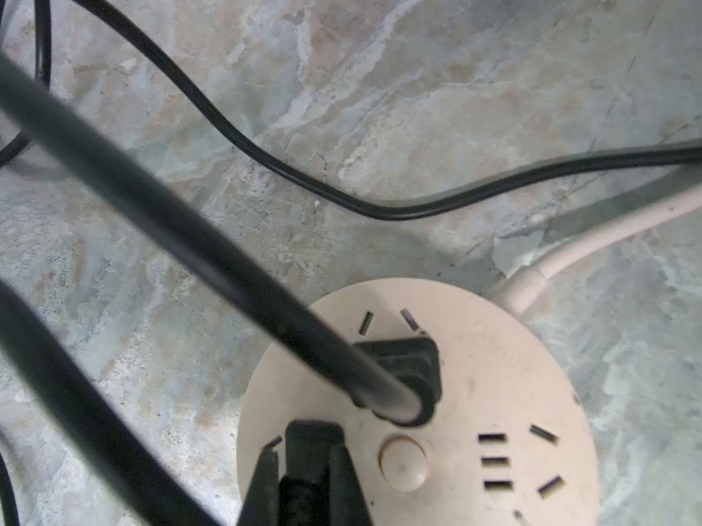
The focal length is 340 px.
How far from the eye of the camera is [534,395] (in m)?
0.11

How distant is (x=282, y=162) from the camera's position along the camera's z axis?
0.451ft

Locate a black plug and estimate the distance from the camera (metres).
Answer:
(312,440), 0.097 metres

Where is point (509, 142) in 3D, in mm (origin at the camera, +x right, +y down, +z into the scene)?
(58, -42, 139)

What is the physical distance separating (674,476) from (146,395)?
0.651 feet

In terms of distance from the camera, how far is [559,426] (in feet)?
0.34

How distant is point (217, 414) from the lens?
13.5cm

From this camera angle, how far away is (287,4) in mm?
145

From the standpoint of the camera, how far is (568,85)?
0.14 metres

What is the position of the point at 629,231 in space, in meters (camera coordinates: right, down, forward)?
(0.095, -0.010, 0.133)

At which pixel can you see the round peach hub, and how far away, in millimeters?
(482,390), 106 millimeters

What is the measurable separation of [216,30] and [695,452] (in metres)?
0.23

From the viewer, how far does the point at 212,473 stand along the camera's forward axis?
0.13m

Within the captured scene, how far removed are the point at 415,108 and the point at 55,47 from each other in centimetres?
17.1

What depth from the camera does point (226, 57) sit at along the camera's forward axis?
0.472 ft

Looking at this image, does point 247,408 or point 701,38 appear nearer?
point 247,408

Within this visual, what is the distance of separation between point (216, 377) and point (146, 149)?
10.0cm
